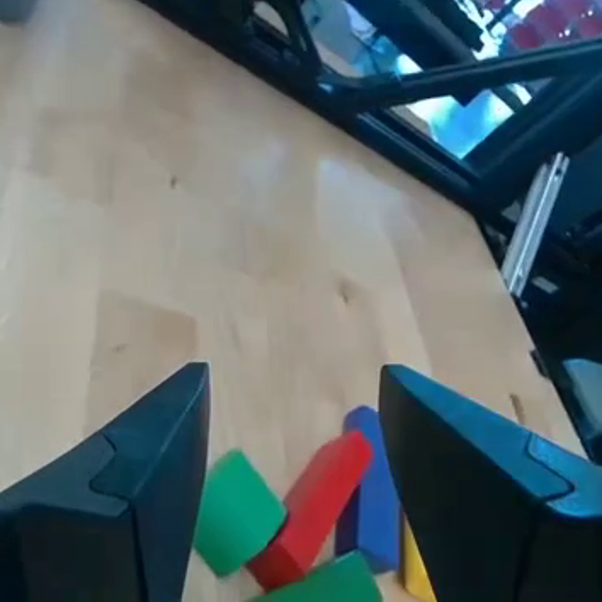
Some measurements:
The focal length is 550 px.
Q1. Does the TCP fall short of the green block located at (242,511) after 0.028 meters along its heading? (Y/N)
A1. Y

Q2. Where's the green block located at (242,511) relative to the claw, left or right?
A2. Left

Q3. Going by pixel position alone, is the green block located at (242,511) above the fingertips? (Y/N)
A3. N

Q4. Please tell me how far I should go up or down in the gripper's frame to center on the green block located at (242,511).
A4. Down 0.081 meters

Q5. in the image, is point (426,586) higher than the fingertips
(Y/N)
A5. N

